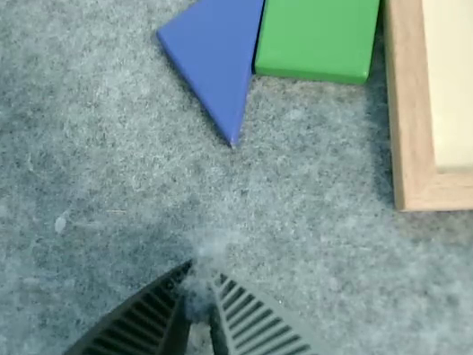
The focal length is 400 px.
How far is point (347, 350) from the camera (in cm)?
12.3
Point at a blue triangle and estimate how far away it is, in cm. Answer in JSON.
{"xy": [209, 39], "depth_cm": 13.5}
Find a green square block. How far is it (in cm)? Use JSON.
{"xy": [317, 35], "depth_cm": 12.8}
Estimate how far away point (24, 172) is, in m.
0.151
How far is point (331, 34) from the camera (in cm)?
12.7
